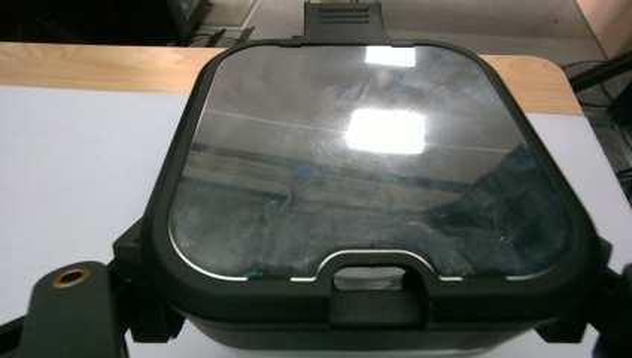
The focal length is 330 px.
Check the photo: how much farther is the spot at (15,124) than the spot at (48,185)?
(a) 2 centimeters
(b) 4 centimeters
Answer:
(b)
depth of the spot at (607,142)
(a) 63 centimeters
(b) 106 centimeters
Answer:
(b)
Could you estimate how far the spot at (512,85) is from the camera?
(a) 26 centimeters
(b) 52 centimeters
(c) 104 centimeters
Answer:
(a)
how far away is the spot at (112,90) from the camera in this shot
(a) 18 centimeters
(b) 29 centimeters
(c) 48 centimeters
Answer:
(b)
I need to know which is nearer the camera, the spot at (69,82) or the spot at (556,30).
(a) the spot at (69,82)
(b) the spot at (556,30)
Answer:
(a)
